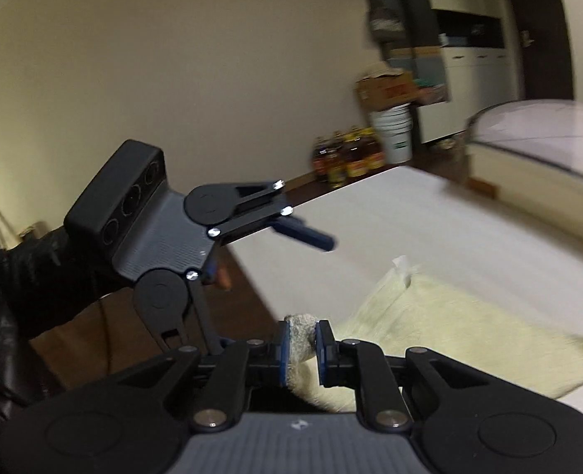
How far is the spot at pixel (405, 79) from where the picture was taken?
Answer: 2065 millimeters
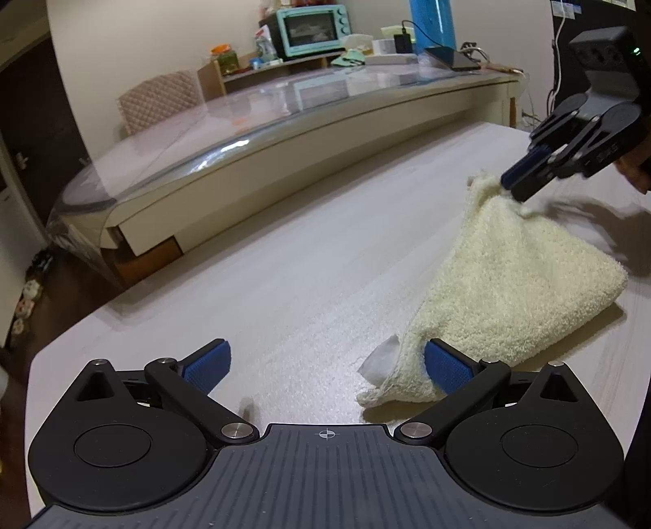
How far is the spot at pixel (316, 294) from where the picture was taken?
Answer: 225 millimeters
